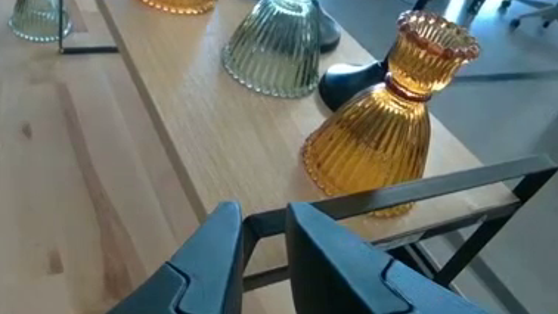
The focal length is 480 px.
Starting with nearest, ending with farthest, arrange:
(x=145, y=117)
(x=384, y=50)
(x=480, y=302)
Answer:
(x=145, y=117)
(x=480, y=302)
(x=384, y=50)

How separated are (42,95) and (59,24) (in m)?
0.117

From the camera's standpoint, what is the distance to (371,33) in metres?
2.844

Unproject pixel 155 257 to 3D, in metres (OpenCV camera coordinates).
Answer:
(-0.096, 0.078, 0.363)

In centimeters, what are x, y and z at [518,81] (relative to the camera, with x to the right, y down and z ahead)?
(139.8, -44.4, 294.9)

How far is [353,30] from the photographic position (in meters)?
2.814

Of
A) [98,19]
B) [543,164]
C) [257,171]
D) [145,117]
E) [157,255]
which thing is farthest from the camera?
[98,19]

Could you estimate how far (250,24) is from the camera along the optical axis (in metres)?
0.307

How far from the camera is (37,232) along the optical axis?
344 millimetres

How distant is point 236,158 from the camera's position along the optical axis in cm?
25.7

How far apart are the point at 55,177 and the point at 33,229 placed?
0.056 m

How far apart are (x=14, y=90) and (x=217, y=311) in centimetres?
46.6

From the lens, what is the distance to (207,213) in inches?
8.83

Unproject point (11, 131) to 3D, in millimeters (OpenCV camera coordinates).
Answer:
(-241, -22, 405)

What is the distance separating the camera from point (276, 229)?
0.187 meters

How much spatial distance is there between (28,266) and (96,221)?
6.2 centimetres

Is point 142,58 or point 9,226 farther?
point 9,226

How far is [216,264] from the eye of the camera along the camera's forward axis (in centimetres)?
7.3

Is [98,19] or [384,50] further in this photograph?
[384,50]

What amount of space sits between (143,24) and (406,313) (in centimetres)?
30.7

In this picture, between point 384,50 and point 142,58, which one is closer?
point 142,58

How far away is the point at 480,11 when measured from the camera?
371.6cm

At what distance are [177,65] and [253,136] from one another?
75mm
